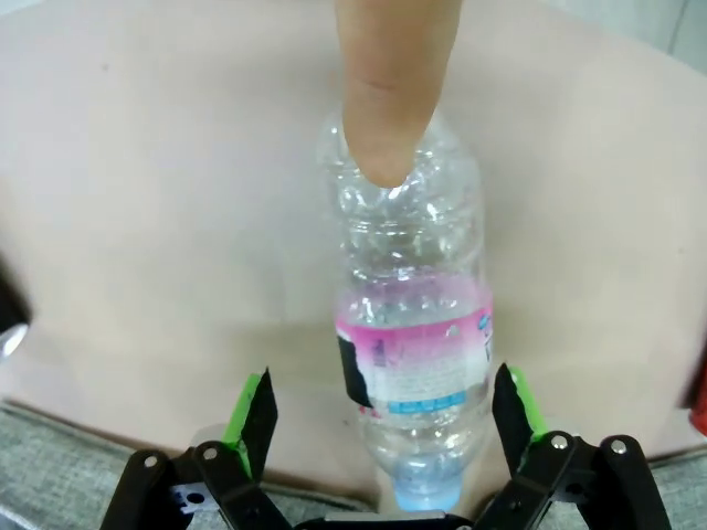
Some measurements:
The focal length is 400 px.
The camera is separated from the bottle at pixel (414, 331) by 11.6 centimetres.
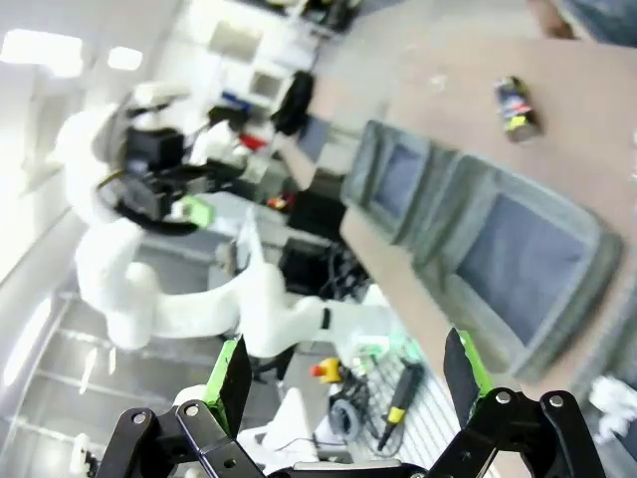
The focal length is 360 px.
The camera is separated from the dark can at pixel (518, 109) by 46.5 centimetres.
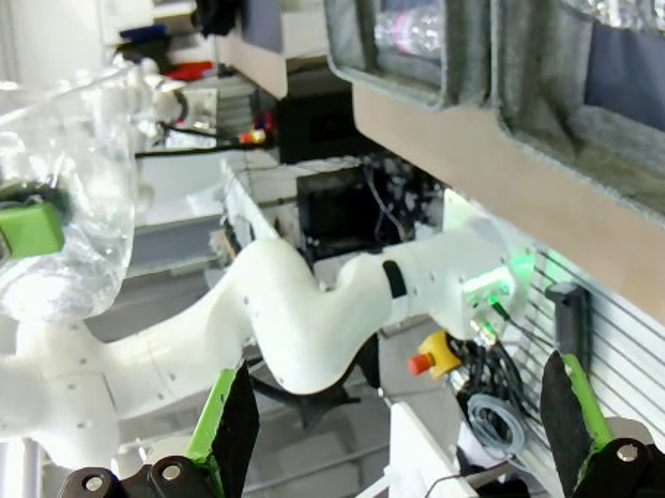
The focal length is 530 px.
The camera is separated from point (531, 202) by 51.6 centimetres.
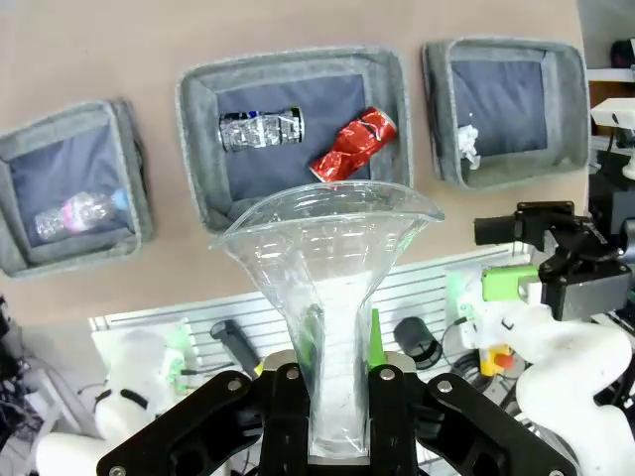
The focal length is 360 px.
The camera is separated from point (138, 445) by 7.5 centimetres.
